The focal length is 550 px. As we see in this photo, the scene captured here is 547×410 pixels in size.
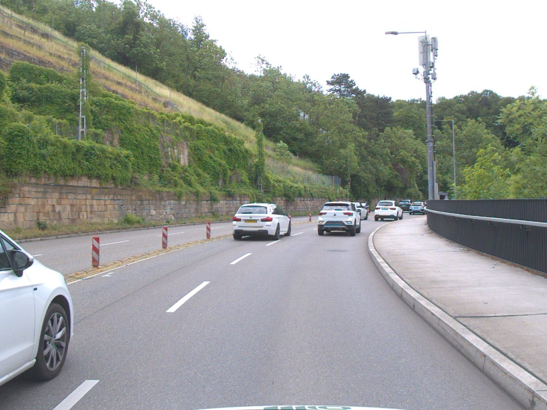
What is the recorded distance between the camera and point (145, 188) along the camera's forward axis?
33.3 metres

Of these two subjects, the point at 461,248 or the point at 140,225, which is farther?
the point at 140,225

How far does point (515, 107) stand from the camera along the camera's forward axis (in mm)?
14755

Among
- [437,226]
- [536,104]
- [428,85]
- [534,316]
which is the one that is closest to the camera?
[534,316]

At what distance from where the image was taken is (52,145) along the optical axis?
24.1 meters

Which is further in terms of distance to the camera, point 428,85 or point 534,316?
point 428,85

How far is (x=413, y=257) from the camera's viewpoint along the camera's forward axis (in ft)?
44.6

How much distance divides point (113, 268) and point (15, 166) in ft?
38.7

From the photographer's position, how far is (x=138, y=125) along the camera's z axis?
35675 mm

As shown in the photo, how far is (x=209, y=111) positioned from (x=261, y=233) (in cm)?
6055

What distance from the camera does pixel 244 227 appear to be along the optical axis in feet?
70.4

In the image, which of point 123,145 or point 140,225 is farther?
point 123,145

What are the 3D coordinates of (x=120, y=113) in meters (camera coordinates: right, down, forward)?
(-9.45, -5.40, 34.14)

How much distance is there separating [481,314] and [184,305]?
4.11 m

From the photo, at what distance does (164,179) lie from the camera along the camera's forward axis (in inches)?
1471

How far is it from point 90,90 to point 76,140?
4.27m

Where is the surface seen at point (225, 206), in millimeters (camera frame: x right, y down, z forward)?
(-3788, 121, 43943)

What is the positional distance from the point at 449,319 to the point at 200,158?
38.5 metres

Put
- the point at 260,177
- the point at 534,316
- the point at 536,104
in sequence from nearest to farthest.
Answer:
the point at 534,316 < the point at 536,104 < the point at 260,177

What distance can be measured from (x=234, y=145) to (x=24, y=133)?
28.6 meters

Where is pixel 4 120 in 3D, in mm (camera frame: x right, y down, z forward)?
(-11095, -3310, 22819)

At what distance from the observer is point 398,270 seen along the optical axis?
11.4m

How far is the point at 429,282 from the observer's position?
31.4ft
